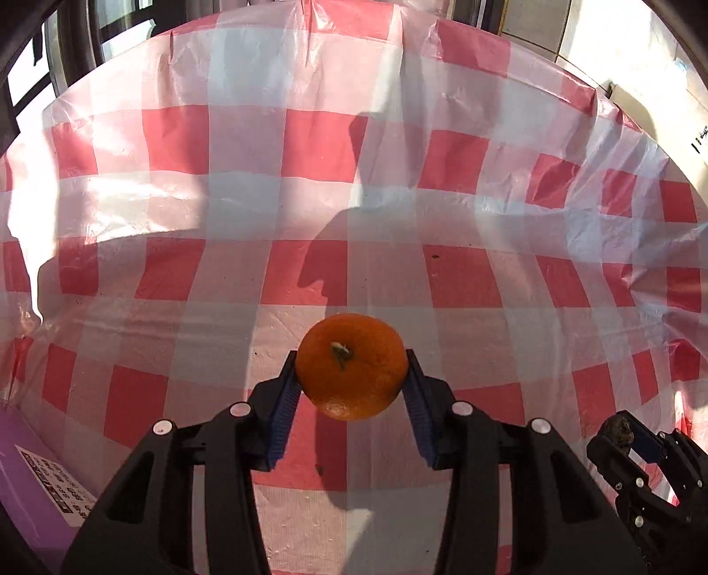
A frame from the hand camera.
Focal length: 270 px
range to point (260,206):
18.9 cm
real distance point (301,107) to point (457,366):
18.3 cm
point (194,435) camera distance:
6.9 cm
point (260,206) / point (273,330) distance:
9.5 cm
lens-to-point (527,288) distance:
17.9 cm
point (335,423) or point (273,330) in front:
Point (335,423)
